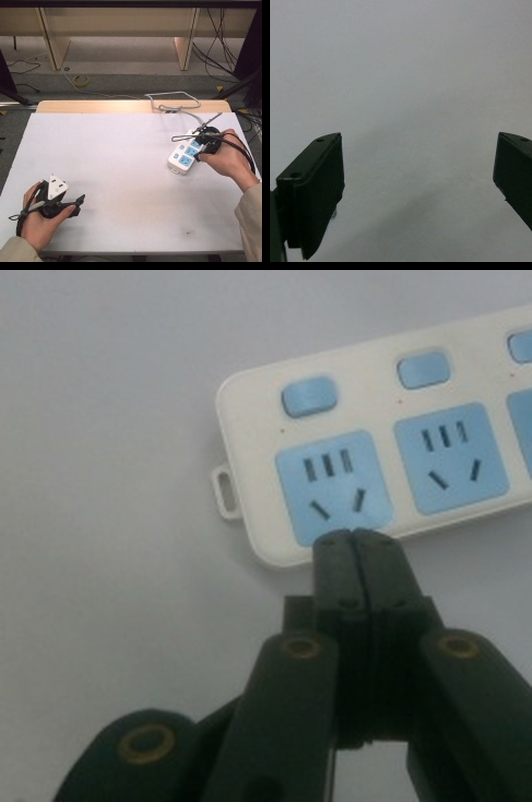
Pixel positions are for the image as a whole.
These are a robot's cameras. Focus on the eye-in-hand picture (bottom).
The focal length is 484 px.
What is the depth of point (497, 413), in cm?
17.0
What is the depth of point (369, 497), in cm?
16.5
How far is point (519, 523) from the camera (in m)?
0.196
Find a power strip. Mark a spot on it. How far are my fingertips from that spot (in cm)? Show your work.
Where the fingertips would meet: pixel (347, 563), depth ≈ 11.2 cm
Power strip: pixel (455, 426), depth ≈ 16.9 cm
Forward = object depth - fingertip depth = 16.9 - 11.2 = 5.7 cm
Right of the fingertips ≈ 4.2 cm
Down from the fingertips ≈ -4.5 cm
Distance = √(forward² + right² + down²) = √(5.7² + 4.2² + (-4.5)²) = 8.4 cm
